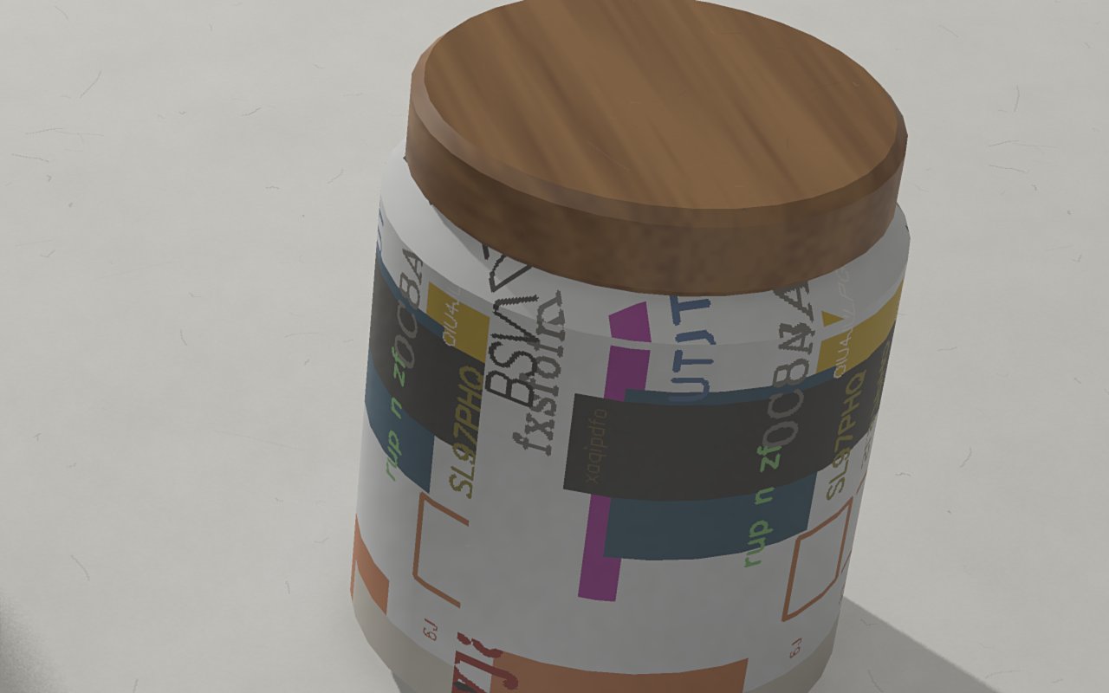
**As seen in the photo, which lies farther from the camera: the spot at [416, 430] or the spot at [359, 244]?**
The spot at [359, 244] sits farther back.

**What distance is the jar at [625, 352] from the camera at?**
Looks like 40.7 cm.

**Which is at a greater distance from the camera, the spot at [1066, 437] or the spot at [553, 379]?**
the spot at [1066, 437]

